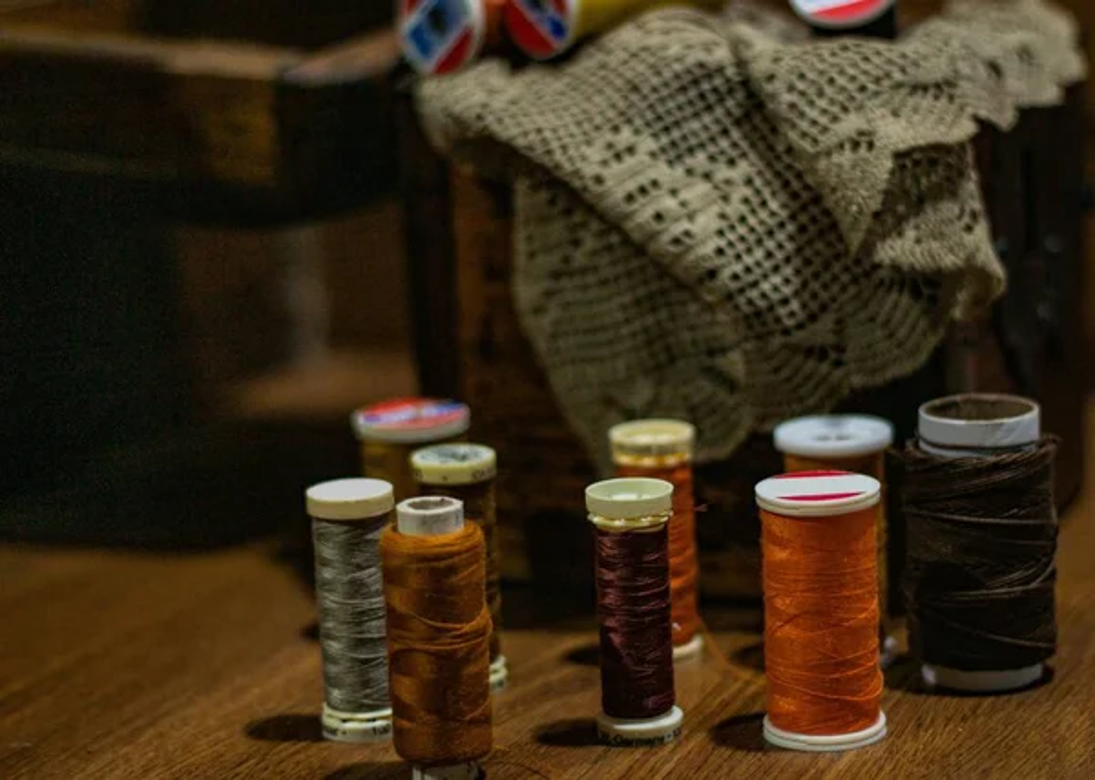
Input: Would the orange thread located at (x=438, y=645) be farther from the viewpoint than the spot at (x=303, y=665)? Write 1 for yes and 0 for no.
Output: 0
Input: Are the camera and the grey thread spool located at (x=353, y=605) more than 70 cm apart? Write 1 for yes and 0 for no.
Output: 0
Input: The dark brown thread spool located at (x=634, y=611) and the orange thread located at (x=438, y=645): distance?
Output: 4.4 cm.
